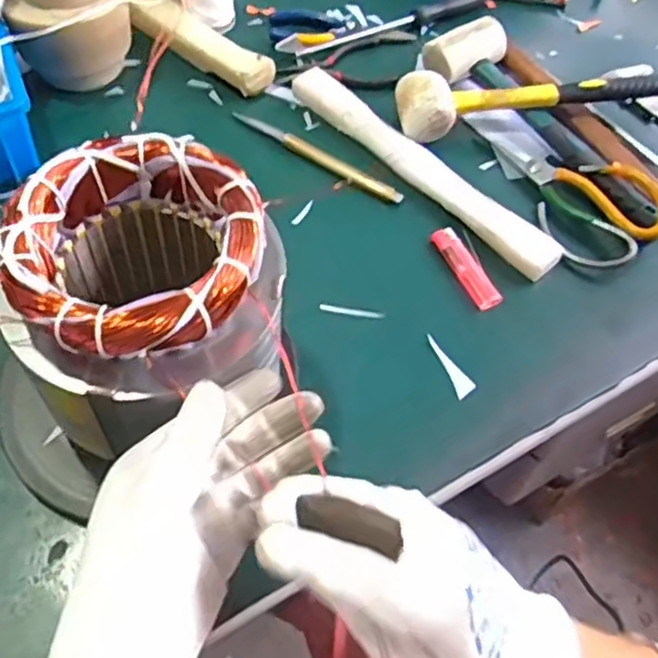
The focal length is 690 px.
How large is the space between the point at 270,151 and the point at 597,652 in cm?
45.4

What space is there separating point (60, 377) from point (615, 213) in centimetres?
46.3

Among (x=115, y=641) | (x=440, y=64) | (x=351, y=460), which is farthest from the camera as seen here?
(x=440, y=64)

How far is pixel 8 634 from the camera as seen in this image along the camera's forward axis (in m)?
0.417

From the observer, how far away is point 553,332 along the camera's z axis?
0.536 metres

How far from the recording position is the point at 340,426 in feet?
1.641

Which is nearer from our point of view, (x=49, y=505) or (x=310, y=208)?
(x=49, y=505)

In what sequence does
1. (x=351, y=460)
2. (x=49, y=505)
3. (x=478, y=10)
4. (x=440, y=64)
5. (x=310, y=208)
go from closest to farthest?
(x=49, y=505)
(x=351, y=460)
(x=310, y=208)
(x=440, y=64)
(x=478, y=10)

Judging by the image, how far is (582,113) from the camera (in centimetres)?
65.2

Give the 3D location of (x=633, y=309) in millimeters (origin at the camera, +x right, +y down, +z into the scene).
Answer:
(247, -18, 563)

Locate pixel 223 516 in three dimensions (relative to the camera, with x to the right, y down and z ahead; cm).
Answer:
(-5.2, 9.0, 35.1)

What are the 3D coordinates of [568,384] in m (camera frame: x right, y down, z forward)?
(0.178, 0.039, 0.520)

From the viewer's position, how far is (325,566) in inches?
11.78

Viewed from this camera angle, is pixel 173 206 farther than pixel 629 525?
No

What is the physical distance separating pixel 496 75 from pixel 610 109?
0.121m

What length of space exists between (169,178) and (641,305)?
15.55 inches

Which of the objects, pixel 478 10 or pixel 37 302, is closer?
pixel 37 302

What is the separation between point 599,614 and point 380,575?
3.467 feet

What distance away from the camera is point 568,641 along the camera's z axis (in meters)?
0.338

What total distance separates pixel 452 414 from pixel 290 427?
0.186 metres

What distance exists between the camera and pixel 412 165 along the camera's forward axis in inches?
23.87

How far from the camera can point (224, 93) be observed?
662 mm

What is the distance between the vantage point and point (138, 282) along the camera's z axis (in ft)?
1.492
